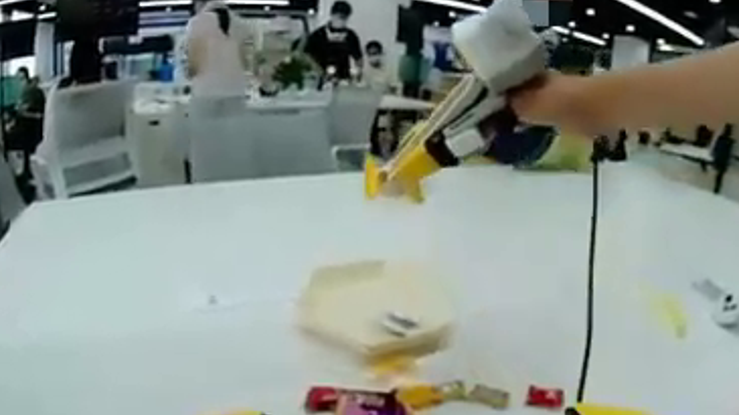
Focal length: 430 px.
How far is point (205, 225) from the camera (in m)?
0.805
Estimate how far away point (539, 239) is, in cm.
89.2
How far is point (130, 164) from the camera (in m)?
1.824
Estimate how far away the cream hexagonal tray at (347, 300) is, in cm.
57.7
